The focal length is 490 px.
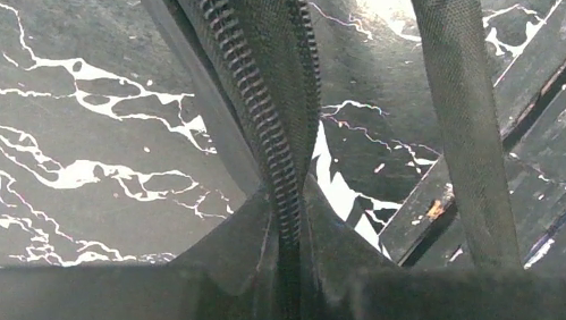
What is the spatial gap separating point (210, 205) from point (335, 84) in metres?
0.103

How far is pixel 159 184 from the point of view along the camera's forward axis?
11.32 inches

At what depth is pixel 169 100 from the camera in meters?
0.265

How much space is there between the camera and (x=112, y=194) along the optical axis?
289 millimetres

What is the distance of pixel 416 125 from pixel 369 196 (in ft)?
0.171

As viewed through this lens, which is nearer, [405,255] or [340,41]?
[340,41]

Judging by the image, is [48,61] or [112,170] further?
[112,170]

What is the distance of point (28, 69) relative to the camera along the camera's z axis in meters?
0.255

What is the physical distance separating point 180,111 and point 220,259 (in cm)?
19.5

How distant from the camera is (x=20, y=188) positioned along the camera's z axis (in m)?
0.285

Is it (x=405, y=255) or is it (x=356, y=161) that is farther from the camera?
(x=405, y=255)

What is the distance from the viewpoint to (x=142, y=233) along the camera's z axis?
0.989 ft

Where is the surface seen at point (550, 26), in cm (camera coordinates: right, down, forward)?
(14.5, -7.2, 25.5)

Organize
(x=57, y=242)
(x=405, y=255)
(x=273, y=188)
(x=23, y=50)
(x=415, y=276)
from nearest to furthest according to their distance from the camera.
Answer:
(x=415, y=276) < (x=273, y=188) < (x=23, y=50) < (x=57, y=242) < (x=405, y=255)

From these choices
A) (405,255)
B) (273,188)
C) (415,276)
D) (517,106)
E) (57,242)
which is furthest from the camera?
(405,255)

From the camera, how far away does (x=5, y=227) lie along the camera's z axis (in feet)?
0.972

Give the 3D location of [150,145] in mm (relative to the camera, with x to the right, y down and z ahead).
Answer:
(-74, -8, 276)

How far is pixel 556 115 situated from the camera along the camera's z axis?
0.922 ft

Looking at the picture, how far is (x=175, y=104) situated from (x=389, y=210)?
0.465 ft

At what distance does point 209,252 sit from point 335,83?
7.49 inches

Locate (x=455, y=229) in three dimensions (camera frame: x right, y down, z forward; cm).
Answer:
(11.1, 4.4, 31.6)

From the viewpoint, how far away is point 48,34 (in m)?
0.247

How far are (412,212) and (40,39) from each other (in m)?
0.231
